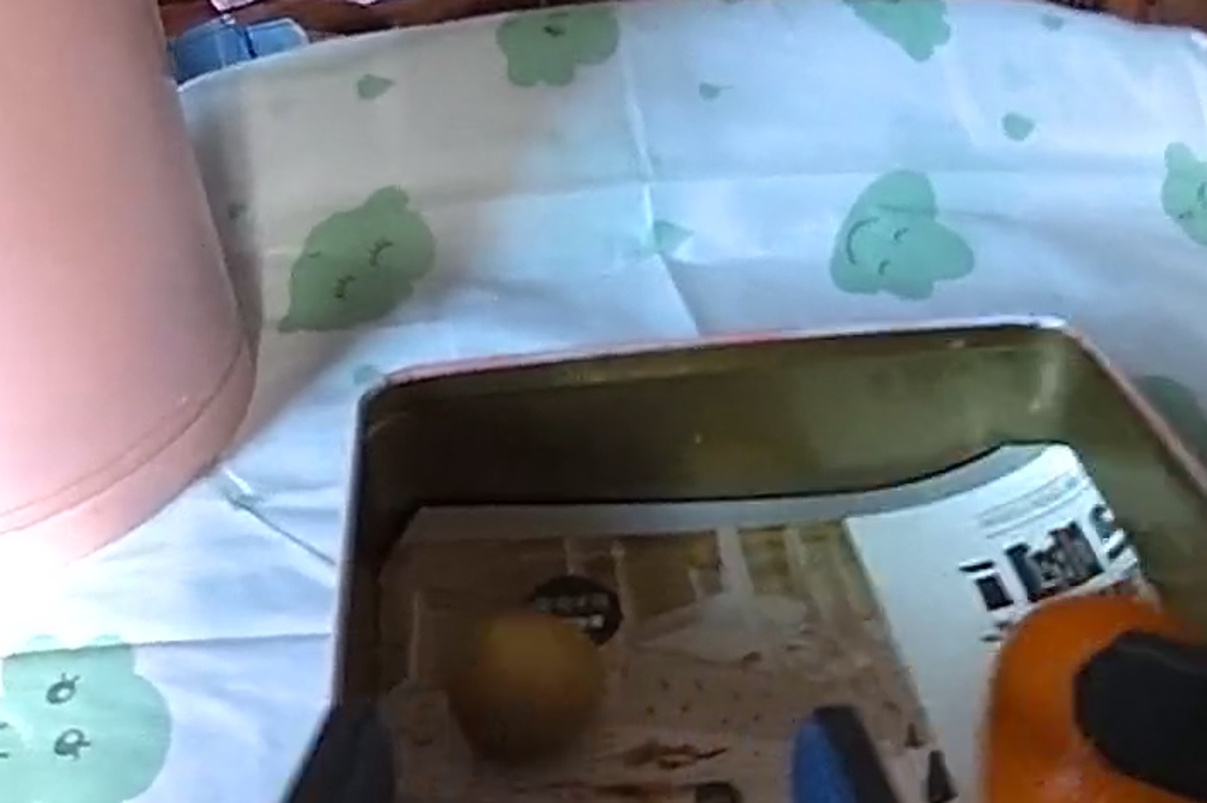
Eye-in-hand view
the small yellow fruit at pixel x=527, y=685 width estimate (cm): 2.4
depth of the small yellow fruit at pixel x=527, y=685 (cm): 17.2
